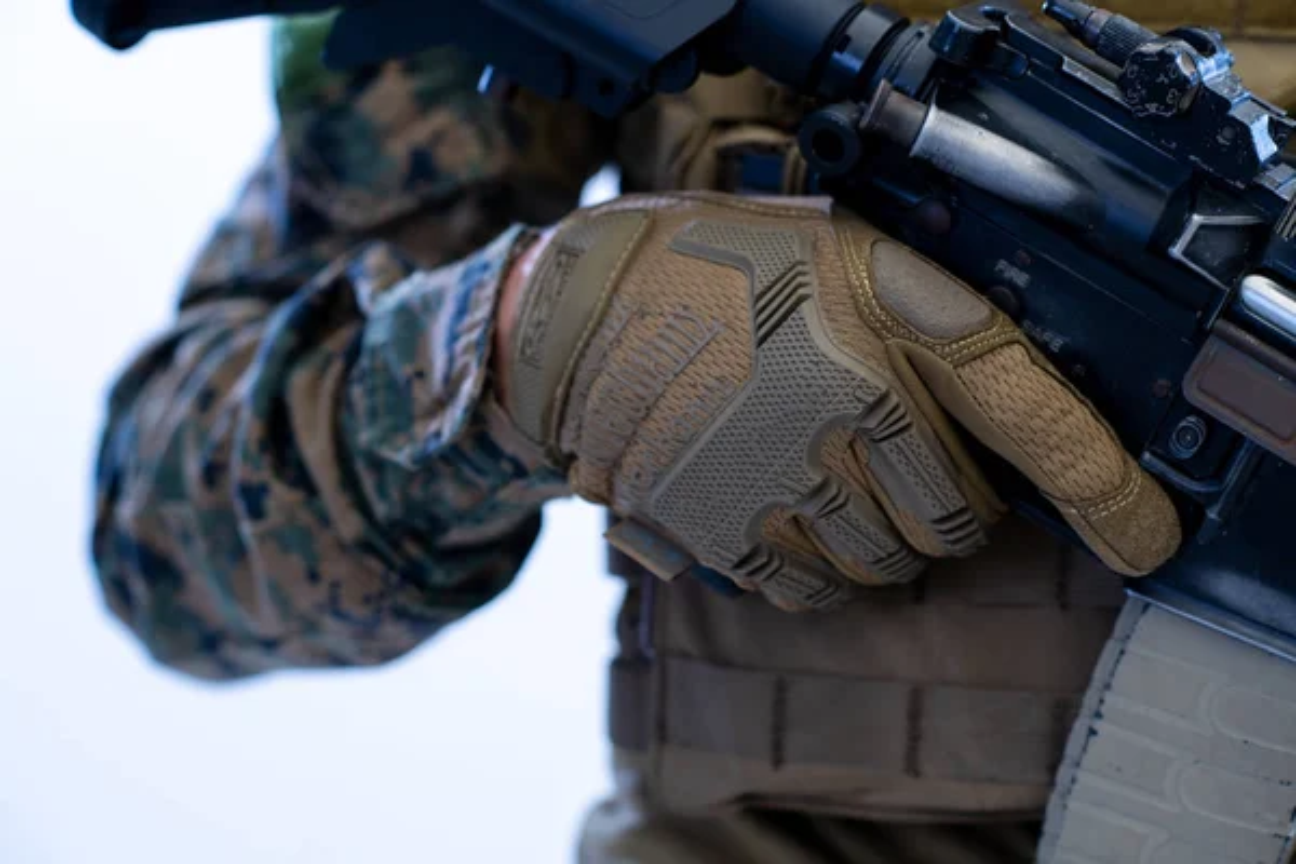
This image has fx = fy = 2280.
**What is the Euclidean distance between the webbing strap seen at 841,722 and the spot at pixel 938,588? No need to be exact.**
5cm.

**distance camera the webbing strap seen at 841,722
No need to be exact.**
71cm.

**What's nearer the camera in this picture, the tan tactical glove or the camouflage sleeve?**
The tan tactical glove.

